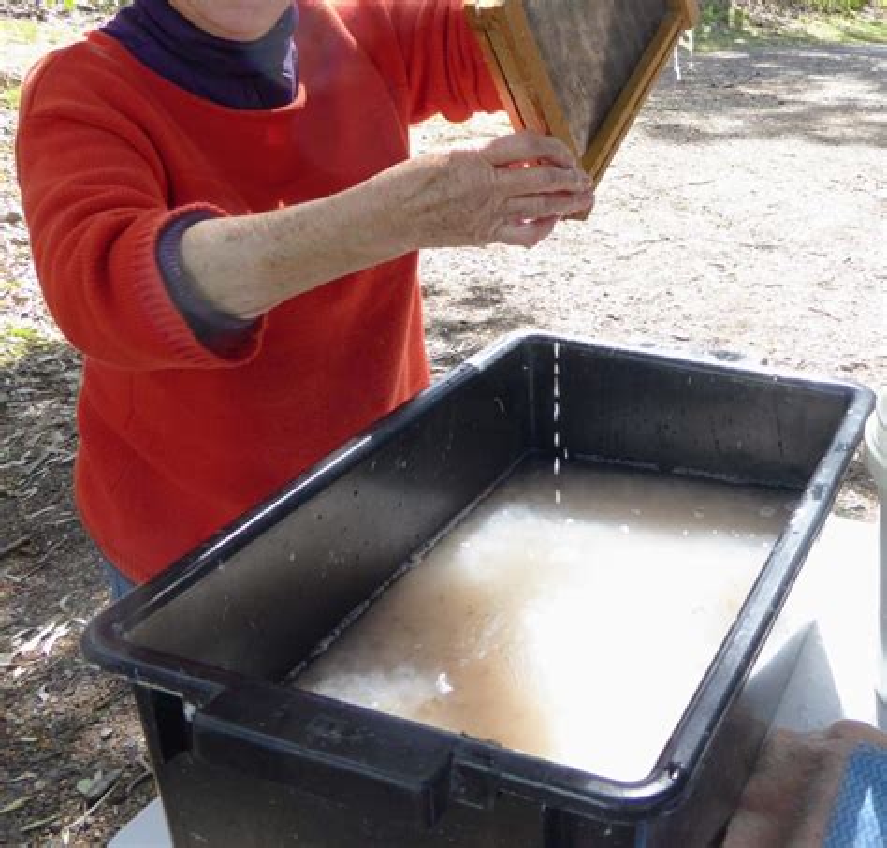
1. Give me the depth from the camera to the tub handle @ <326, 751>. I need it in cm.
128.1
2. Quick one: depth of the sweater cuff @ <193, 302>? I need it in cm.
145.4
